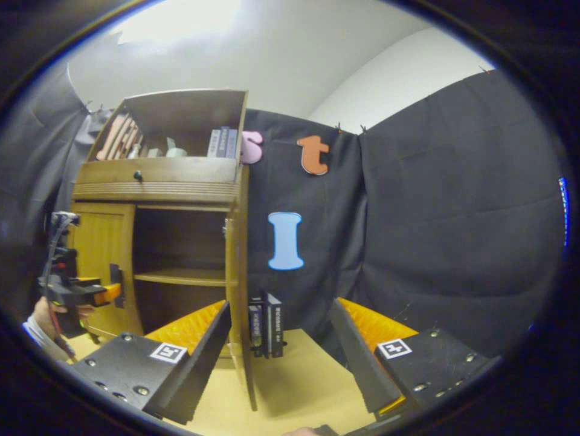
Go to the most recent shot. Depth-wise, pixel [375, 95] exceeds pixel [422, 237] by 46.5 cm.
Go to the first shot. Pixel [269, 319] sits 54.3 cm from the camera.
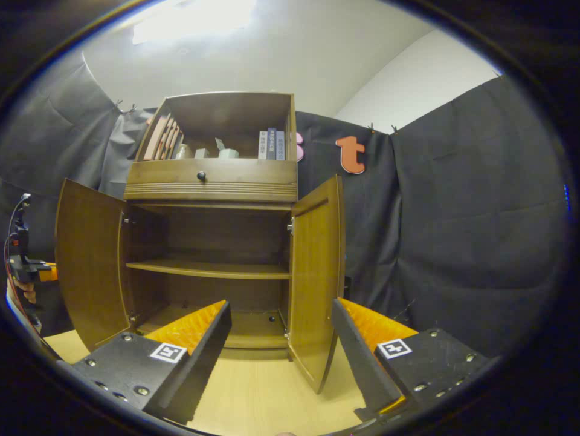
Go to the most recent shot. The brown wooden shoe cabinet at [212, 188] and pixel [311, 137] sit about 81.2 cm from each other.
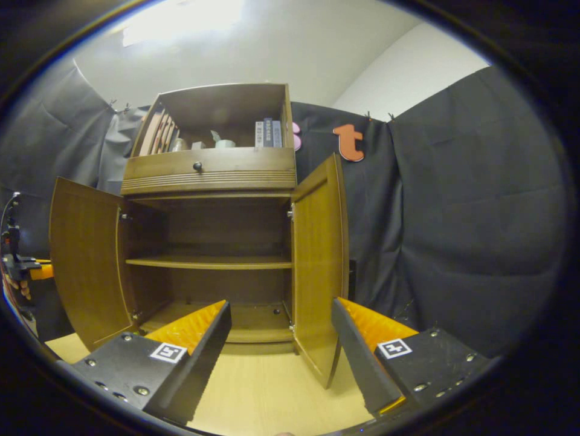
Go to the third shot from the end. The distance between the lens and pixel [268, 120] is 105.4 cm.
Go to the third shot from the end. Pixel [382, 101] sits 110.7 cm from the camera.
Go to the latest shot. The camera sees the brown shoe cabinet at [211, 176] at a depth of 48.3 cm.
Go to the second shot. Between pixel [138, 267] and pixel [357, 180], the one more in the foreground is pixel [138, 267].
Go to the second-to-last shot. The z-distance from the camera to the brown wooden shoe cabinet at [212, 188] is 50.0 cm.
